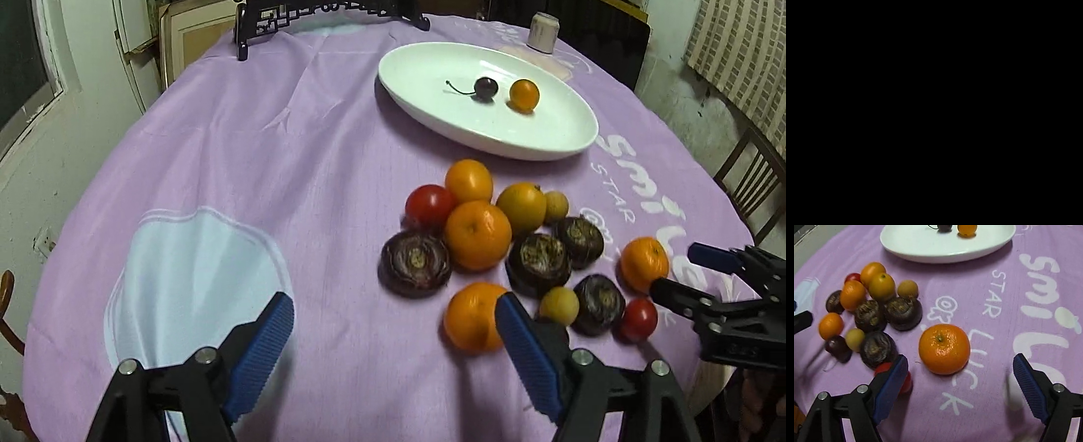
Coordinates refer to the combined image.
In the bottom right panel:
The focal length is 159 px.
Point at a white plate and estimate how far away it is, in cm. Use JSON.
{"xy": [989, 247], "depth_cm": 19.8}
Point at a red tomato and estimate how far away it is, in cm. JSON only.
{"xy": [908, 382], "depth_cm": 11.8}
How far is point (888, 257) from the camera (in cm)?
25.2
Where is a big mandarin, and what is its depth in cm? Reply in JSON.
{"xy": [944, 348], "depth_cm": 12.2}
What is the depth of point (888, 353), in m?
0.132
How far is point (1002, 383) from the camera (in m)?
0.130
